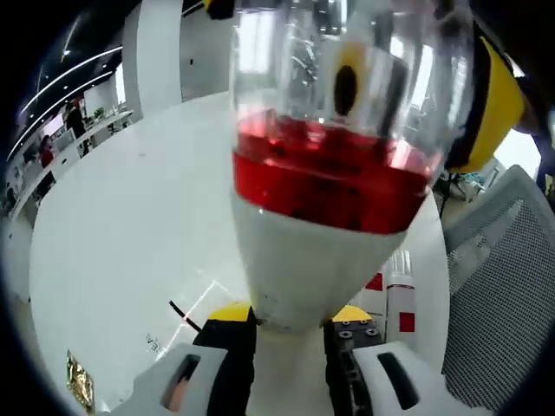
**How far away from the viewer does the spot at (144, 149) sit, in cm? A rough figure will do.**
It's roughly 33 cm from the lens.

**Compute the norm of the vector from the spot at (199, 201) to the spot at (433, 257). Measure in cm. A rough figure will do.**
About 30 cm apart.

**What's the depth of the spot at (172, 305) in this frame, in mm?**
I'd say 119 mm.

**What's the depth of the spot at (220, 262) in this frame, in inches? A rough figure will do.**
I'd say 6 in.

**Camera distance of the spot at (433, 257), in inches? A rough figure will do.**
Depth: 7 in.

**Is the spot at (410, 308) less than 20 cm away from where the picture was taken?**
Yes.

